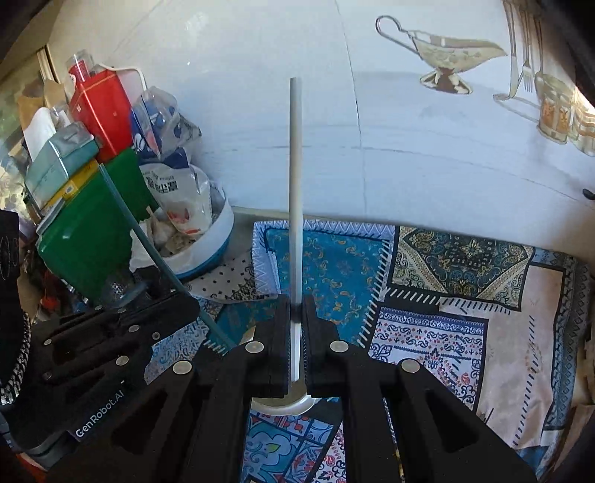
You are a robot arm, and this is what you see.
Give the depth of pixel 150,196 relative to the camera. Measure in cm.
It's 40.8 cm away.
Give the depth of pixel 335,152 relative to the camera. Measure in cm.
It's 27.2 cm away.
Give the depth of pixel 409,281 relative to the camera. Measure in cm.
It's 30.6 cm away.
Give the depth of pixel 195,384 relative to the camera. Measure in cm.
It's 6.1 cm away.
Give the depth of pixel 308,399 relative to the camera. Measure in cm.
It's 16.3 cm away.
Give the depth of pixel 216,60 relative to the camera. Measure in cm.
It's 21.4 cm away.
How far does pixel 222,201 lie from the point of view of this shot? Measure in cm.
Maybe 36.6 cm.
